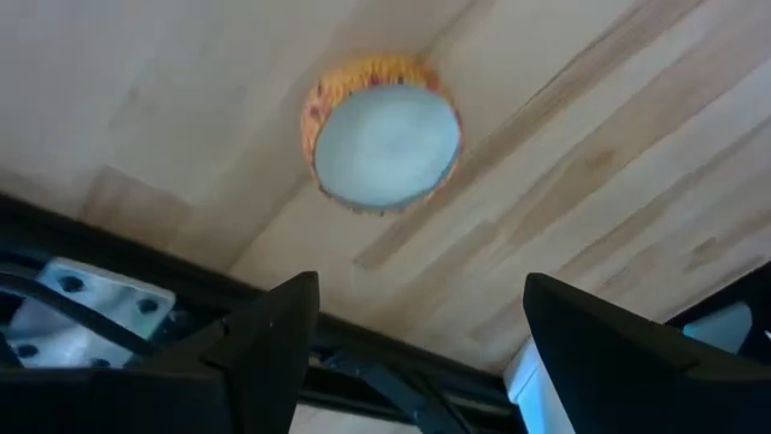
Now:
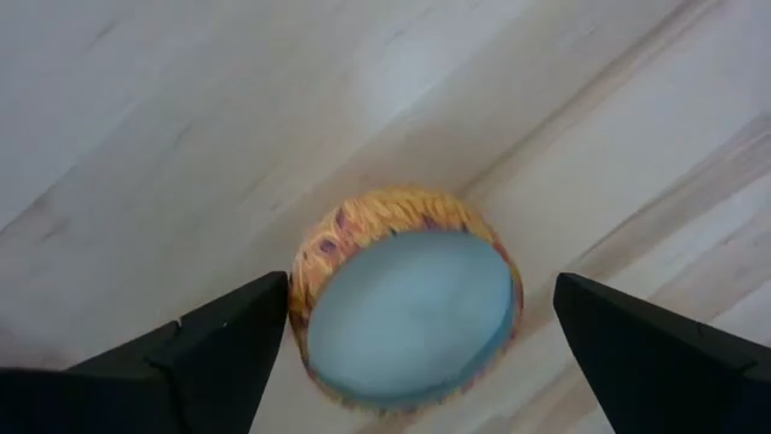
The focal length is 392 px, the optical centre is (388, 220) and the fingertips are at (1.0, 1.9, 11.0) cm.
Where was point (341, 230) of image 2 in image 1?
[321, 98]
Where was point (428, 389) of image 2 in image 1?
[412, 196]
